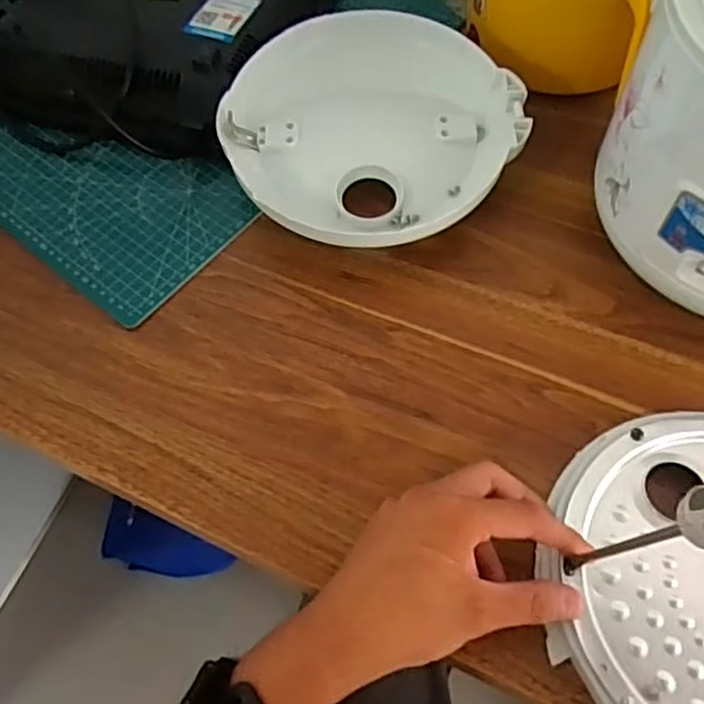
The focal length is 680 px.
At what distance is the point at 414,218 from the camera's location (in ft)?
1.55

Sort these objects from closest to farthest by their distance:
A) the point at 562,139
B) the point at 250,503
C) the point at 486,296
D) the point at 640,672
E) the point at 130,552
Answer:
the point at 640,672
the point at 250,503
the point at 486,296
the point at 562,139
the point at 130,552

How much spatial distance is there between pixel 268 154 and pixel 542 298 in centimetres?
22.3

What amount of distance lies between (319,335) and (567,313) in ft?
0.55

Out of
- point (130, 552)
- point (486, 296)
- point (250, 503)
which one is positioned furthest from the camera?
point (130, 552)

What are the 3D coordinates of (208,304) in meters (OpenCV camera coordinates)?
(-0.100, -0.034, 0.469)

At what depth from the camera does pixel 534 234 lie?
1.596 ft

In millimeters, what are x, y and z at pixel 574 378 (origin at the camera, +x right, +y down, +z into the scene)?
(141, 16, 435)

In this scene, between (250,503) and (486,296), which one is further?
(486,296)

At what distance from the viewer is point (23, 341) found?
1.529 ft

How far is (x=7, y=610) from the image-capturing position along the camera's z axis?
109.7 cm

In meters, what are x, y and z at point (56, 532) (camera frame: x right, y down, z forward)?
(-0.498, 0.303, 1.146)

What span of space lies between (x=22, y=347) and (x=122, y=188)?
14.6 centimetres

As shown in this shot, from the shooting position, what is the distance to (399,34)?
0.50 metres

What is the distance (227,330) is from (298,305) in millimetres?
52

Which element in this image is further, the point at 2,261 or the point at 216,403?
the point at 2,261

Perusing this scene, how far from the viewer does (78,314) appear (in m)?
0.47

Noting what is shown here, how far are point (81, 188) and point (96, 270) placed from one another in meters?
0.08

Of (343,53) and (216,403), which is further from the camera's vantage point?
(343,53)

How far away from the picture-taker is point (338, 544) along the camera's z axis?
0.39m

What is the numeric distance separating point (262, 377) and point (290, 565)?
118 millimetres

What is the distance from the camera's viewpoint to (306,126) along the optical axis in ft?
1.64

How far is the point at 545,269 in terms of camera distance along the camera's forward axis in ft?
1.56
